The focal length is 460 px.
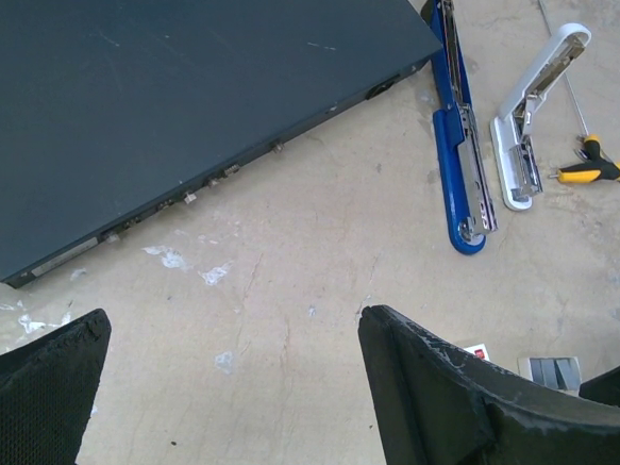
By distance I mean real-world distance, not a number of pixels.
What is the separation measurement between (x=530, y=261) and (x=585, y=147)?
0.538 feet

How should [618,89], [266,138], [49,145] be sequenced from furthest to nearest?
[618,89] > [266,138] > [49,145]

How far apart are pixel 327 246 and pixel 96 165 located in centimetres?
20.3

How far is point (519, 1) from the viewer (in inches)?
23.22

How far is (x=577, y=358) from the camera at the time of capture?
1.528 feet

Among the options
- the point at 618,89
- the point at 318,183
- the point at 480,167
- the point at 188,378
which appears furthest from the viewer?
the point at 618,89

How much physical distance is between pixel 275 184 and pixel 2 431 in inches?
13.52

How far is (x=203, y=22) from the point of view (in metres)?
0.384

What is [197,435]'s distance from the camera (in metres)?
0.333

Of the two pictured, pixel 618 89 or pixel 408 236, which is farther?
pixel 618 89

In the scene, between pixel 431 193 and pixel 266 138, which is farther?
pixel 431 193

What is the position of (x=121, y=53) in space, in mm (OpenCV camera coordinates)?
(-150, -142, 351)

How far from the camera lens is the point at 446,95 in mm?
487

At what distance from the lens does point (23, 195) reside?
29.8 cm

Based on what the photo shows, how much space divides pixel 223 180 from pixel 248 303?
4.31 inches

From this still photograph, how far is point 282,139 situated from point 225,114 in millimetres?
58

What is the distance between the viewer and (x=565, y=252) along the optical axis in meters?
0.498

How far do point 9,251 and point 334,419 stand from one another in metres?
0.274

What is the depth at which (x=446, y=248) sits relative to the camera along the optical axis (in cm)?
45.2

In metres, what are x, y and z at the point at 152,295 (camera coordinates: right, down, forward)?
(-0.125, 0.049, 0.350)

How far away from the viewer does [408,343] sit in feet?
0.386

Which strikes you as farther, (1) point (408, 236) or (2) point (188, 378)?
(1) point (408, 236)

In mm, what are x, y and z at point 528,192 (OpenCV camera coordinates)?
(216, -40, 478)
